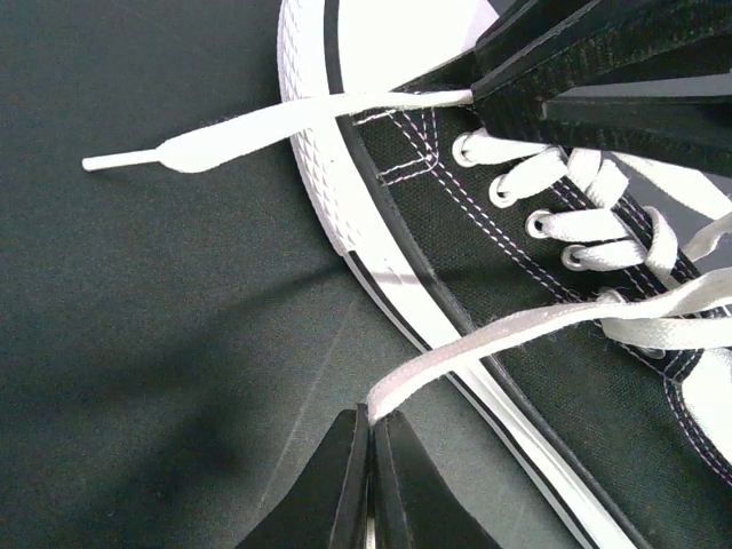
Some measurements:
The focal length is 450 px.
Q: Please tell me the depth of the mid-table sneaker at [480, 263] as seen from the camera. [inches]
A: 5.2 in
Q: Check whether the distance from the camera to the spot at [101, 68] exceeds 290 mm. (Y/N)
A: N
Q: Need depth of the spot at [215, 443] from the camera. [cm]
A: 11.5 cm
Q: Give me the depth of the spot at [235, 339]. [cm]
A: 12.3 cm
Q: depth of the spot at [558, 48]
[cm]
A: 9.4 cm
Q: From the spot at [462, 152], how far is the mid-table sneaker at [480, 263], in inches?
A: 1.3 in
